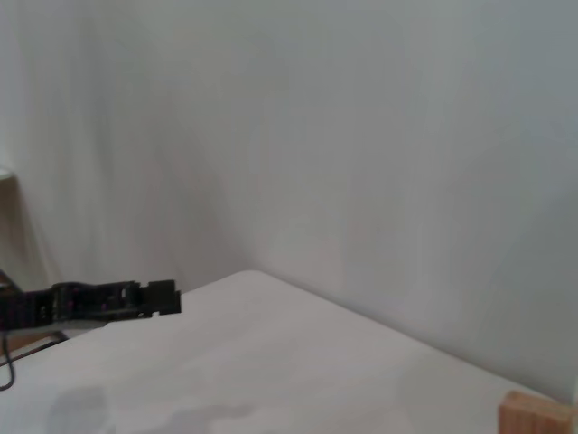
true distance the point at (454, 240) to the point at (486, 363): 5.1 inches.
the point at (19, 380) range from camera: 24.7 inches.
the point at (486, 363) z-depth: 21.6 inches.
